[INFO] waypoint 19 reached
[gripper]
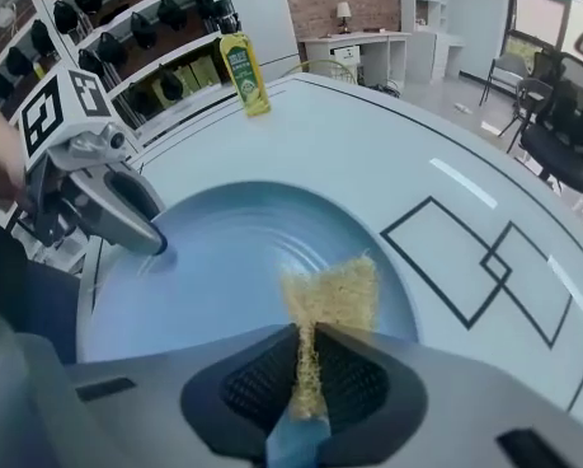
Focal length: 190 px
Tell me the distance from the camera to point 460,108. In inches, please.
56.8

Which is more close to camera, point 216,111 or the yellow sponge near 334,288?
yellow sponge near 334,288

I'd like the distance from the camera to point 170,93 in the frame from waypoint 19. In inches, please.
41.5

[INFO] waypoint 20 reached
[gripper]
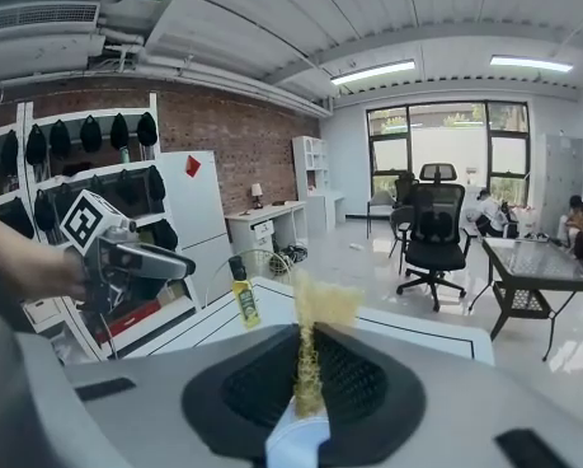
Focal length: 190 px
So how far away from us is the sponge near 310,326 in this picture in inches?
4.3

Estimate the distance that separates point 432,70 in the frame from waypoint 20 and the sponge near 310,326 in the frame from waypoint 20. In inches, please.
168.2

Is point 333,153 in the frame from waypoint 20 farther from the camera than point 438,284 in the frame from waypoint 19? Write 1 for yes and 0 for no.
1

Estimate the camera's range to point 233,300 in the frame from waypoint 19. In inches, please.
5.7

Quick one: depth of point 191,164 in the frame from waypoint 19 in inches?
11.4

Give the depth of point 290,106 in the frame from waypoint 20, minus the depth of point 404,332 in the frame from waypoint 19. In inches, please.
117.1

